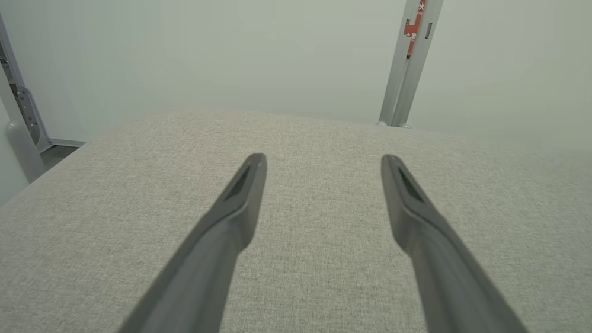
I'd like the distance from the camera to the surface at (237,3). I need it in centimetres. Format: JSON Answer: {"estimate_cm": 62.7}
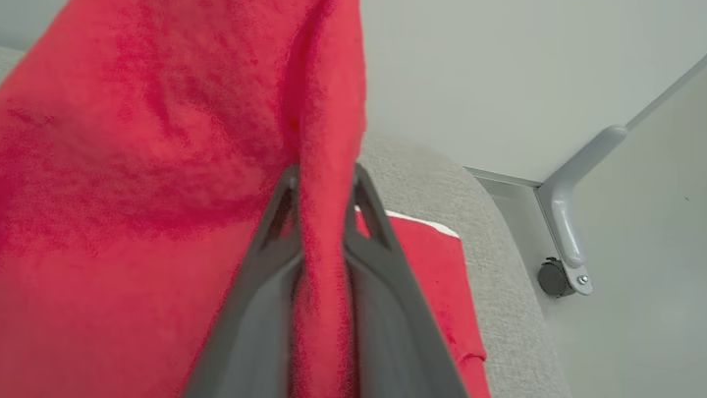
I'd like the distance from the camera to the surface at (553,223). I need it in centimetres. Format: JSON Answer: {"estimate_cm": 85.5}
